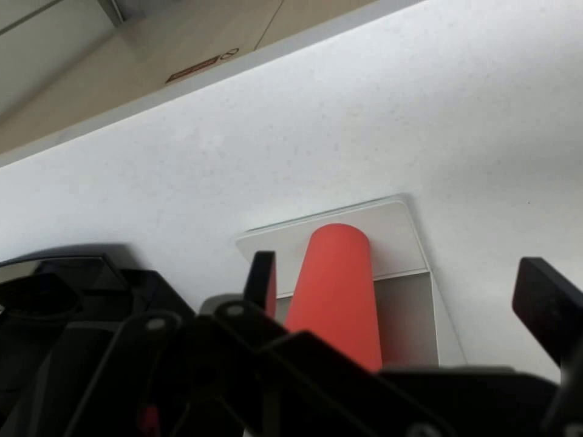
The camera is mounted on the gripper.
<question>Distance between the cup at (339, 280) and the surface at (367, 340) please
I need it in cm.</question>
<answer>roughly 5.7 cm</answer>
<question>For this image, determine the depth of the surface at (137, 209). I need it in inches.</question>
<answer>roughly 18.9 in</answer>
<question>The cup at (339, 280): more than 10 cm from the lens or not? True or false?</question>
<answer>true</answer>
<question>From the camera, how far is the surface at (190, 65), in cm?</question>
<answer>roughly 50.9 cm</answer>
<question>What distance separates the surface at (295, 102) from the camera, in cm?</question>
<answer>roughly 36.8 cm</answer>
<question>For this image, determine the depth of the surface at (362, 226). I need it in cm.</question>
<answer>roughly 41.5 cm</answer>
